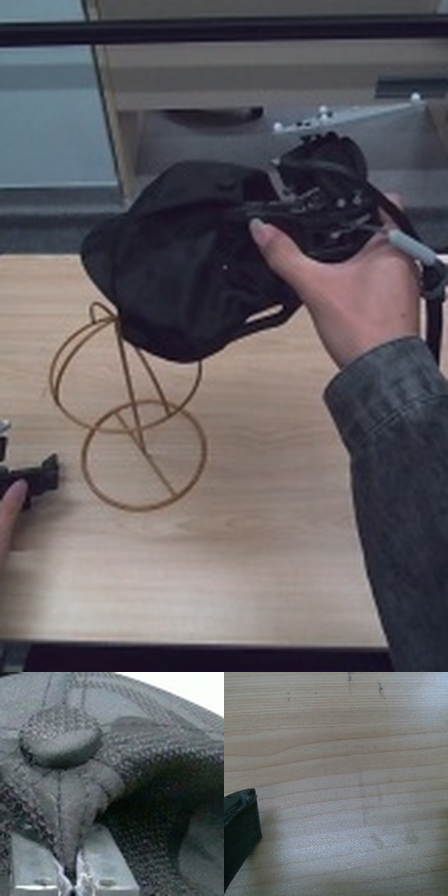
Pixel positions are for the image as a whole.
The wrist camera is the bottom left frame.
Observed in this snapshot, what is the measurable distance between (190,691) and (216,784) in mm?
1521

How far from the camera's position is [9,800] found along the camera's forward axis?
105 mm

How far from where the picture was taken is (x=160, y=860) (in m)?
0.125

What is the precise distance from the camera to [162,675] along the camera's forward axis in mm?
1611

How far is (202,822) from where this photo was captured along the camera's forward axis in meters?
0.132

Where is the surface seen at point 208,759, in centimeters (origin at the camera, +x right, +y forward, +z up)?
(2.3, 11.6, 0.6)

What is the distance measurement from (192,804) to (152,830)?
13 mm

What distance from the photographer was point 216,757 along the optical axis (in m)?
0.117

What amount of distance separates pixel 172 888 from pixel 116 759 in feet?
0.128

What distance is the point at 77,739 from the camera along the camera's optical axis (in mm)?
107

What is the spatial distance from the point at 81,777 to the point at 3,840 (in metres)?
0.026

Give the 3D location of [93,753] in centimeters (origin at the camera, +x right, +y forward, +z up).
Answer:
(-0.5, 10.9, 0.7)

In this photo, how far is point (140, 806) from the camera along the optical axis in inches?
4.81

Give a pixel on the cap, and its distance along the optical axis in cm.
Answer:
(65, 794), 10.2 cm

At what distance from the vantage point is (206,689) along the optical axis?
156.9 cm
